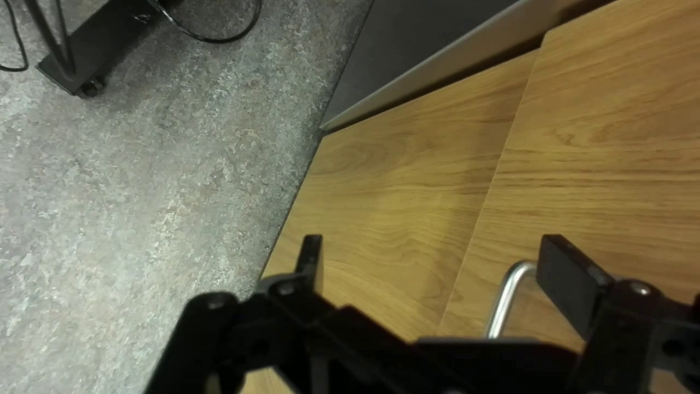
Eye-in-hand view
**I'm trying to tell which is farther from the camera, point <553, 27> or point <579, 163>. Reply in plain English.**
Between point <553, 27> and point <579, 163>, the object deeper in the scene is point <553, 27>.

**Tell me the distance from the camera to the drawer at <607, 158>. Reply in plain English.**
The drawer at <607, 158> appears at a camera distance of 7.9 inches.

**Estimate the distance that separates point <579, 163> and the drawer at <607, 158>. Reply in plain English.**
In the real scene, point <579, 163> and the drawer at <607, 158> are separated by 0.6 inches, point to point.

**Would you say point <300, 273> is behind point <145, 103>, depth-wise, from the camera's view?**
nope

